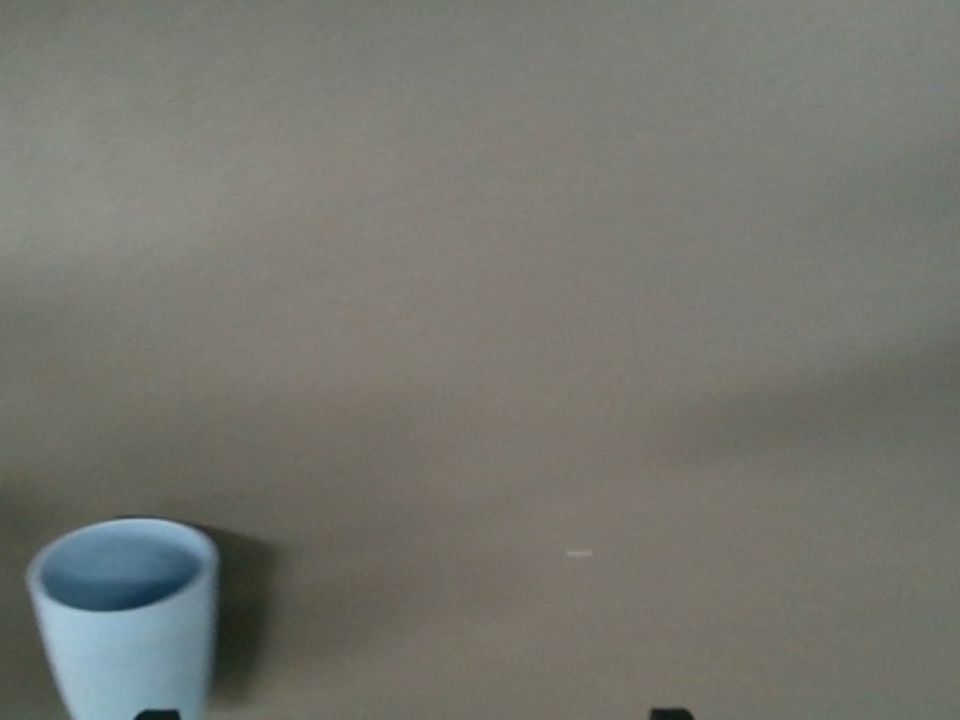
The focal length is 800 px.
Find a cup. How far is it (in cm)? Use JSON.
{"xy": [122, 591], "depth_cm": 39.8}
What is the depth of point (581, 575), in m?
0.389
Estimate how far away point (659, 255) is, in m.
0.330
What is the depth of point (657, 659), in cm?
40.3
